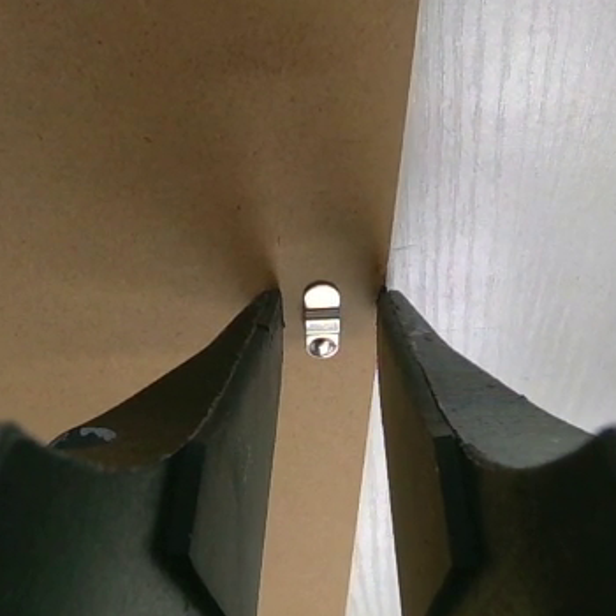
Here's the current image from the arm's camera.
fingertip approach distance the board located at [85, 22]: 0.6 inches
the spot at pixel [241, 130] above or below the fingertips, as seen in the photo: Above
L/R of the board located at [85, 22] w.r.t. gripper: Left
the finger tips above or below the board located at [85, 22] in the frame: Below
